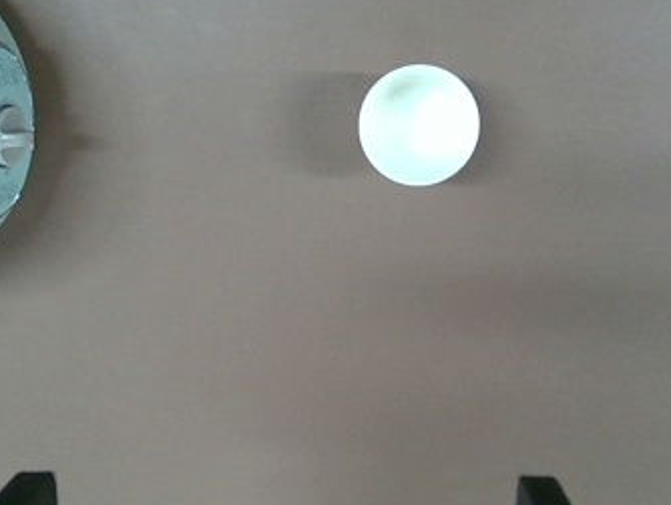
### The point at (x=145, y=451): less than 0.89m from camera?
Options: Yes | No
Yes

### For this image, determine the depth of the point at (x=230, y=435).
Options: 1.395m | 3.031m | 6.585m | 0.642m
0.642m

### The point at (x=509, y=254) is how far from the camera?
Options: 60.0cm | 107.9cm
60.0cm

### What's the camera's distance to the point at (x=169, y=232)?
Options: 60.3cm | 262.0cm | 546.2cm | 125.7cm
60.3cm

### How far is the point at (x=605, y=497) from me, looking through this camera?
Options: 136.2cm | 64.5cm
64.5cm

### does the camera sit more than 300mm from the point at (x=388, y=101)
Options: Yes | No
Yes

